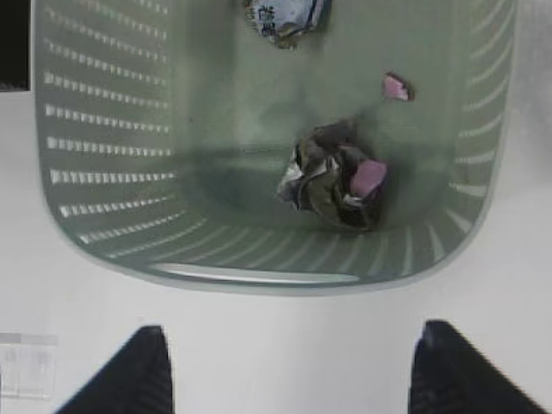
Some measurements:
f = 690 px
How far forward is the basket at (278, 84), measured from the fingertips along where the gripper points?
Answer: 199 millimetres ahead.
